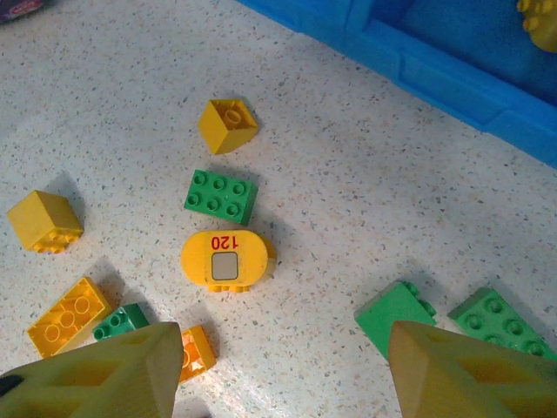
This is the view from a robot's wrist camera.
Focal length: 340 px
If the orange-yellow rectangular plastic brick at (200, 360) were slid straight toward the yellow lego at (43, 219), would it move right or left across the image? left
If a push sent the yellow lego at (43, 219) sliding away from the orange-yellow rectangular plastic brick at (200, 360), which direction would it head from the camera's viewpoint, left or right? left
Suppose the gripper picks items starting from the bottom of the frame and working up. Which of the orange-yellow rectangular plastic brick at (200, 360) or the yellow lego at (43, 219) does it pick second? the yellow lego
